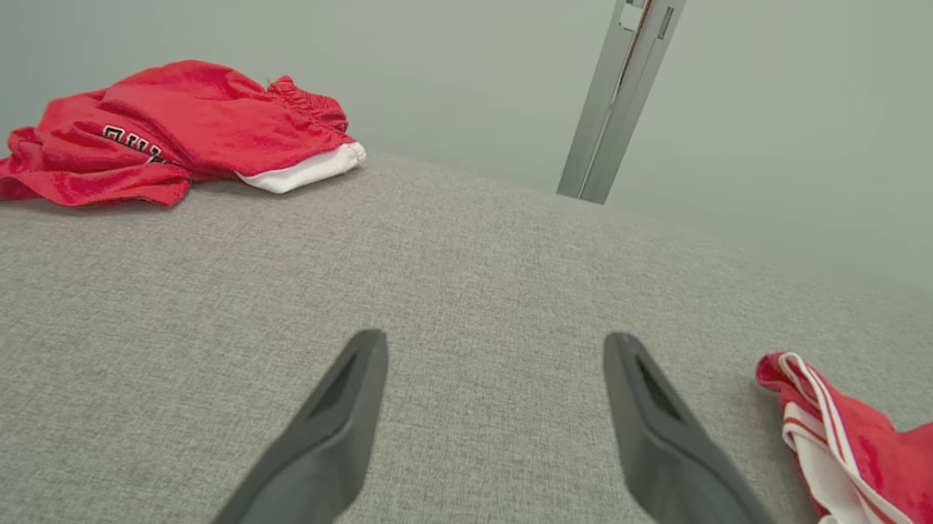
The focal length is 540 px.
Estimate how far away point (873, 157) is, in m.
0.704
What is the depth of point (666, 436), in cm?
7.8
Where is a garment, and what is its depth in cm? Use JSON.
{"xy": [184, 124], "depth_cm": 32.1}
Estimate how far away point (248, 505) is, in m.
0.067
